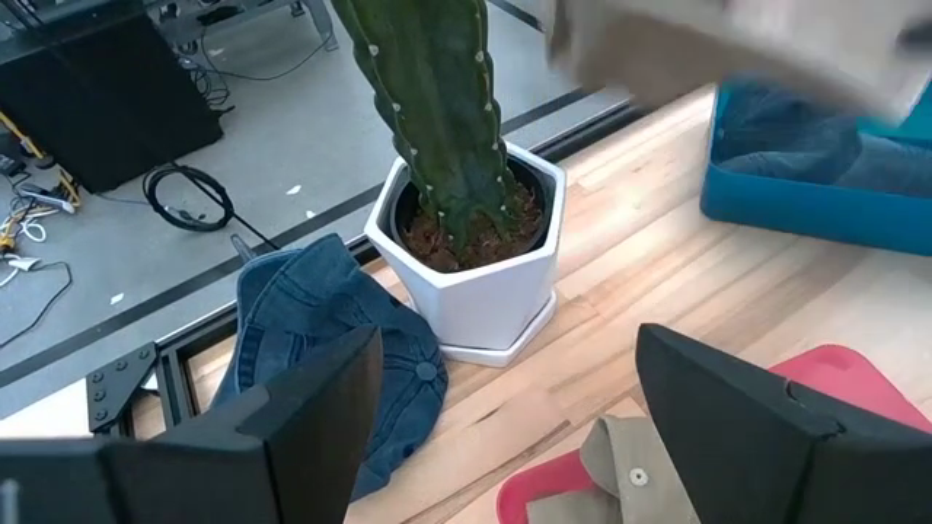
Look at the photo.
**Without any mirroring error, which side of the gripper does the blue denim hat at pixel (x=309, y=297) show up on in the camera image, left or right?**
Left.

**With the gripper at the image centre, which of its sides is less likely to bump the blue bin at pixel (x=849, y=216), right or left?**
Left.

